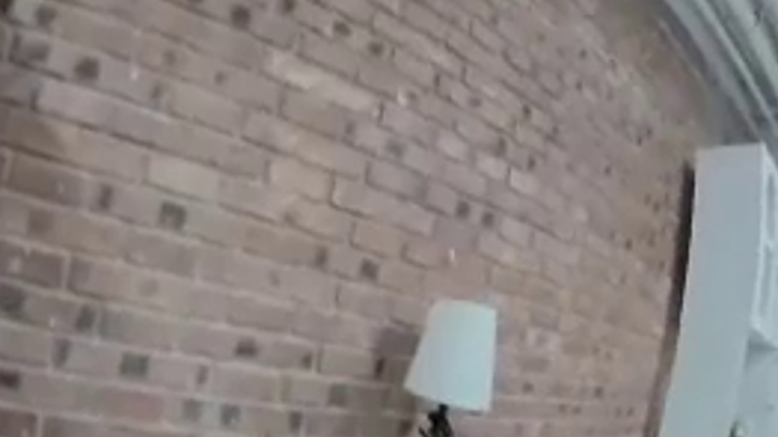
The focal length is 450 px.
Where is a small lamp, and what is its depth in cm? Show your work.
Location: (455, 367)
Endpoints: (408, 389), (491, 389)
Span in pixels = 491 - 408 = 83 px
True span ≈ 14.2 cm
Distance = focal length * true span / span in pixels = 450 * 14.2 / 83 = 77.0 cm
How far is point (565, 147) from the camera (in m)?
1.110
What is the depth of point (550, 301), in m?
1.090
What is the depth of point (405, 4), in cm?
84.9
